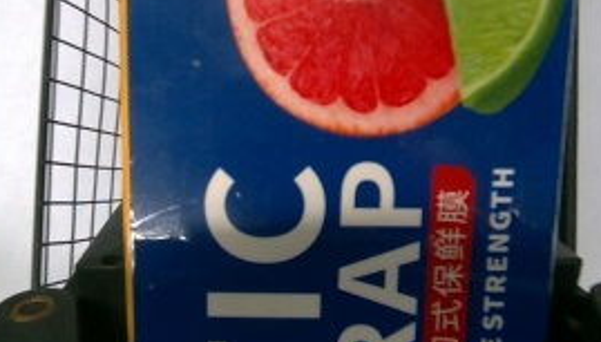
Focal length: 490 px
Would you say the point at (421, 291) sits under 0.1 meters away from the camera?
Yes.
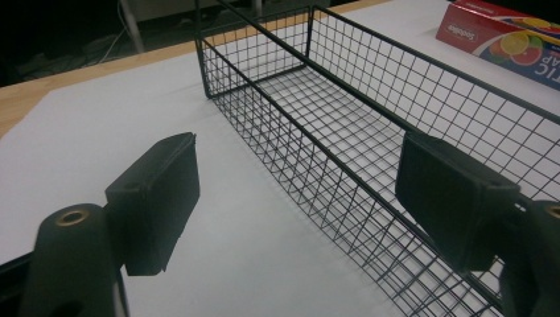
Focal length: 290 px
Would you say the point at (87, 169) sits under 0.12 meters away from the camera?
No.
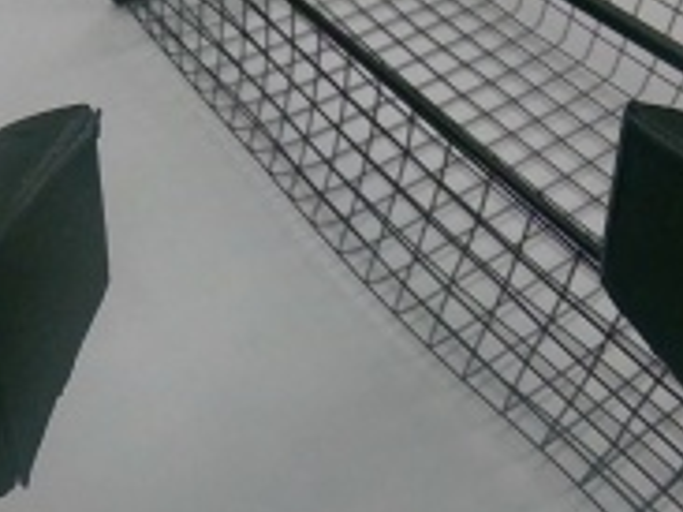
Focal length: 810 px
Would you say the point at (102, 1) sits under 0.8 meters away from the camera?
Yes.
